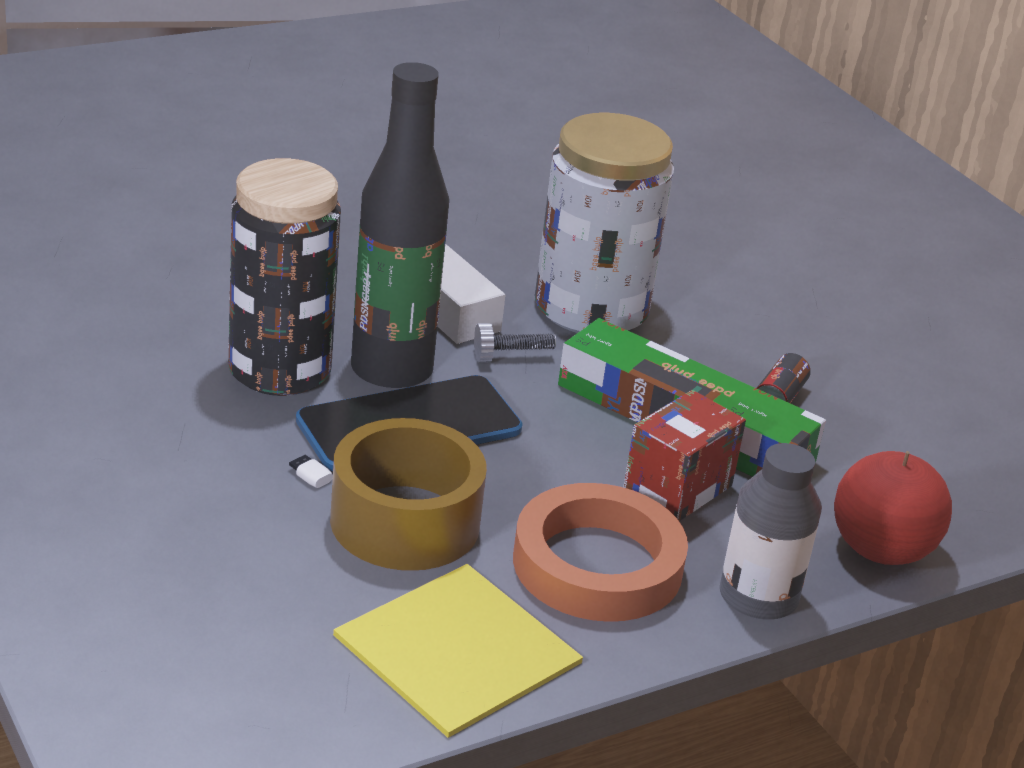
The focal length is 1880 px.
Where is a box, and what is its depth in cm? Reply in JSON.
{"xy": [685, 453], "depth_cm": 120.8}
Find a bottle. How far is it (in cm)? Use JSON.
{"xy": [772, 535], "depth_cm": 113.1}
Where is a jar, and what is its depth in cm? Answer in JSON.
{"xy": [283, 276], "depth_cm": 125.2}
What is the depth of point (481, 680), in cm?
108.9
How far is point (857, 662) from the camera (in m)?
2.010
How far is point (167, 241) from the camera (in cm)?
147.1
